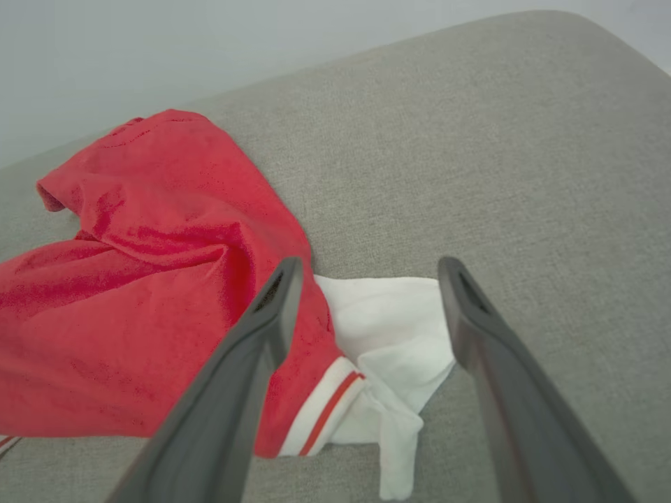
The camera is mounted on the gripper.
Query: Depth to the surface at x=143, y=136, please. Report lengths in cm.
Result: 29.6cm.
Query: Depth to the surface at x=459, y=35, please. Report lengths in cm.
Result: 35.2cm.
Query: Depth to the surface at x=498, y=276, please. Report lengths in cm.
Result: 19.0cm.
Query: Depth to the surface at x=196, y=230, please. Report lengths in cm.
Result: 22.0cm.
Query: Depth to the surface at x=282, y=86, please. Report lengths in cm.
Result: 37.3cm.
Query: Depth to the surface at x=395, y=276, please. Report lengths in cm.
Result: 20.5cm.
